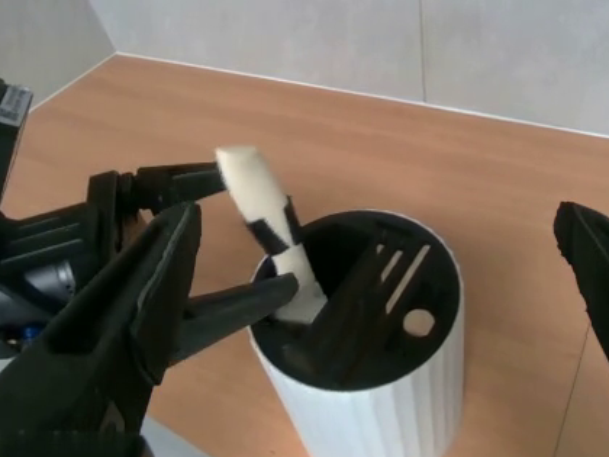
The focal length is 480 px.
Query: farther from camera: the surface at column 254, row 12 than the surface at column 45, row 273? Yes or no?
Result: Yes
Query: Quick one: depth of the surface at column 512, row 154, in mm? Answer in a sentence.
Result: The estimated depth of the surface at column 512, row 154 from the camera is 654 mm.
Query: Along the camera's viewing axis, how much farther is the surface at column 57, row 41 than the surface at column 528, row 279, in mm? Answer in a sentence.
Result: Relative to the surface at column 528, row 279, the surface at column 57, row 41 is further back by 514 mm.
Query: Is the surface at column 480, row 45 less than 300 mm from the camera? Yes or no?
Result: No
Query: Depth estimate for the surface at column 437, row 63, please. Answer in mm. Answer in a sentence.
Result: Looking through the camera, the surface at column 437, row 63 is about 669 mm away.
Query: Please determine how far apart the surface at column 480, row 45 and the surface at column 528, row 279 are. Answer in mm. Answer in a sentence.
Result: As the crow flies, the surface at column 480, row 45 to the surface at column 528, row 279 is 321 mm.
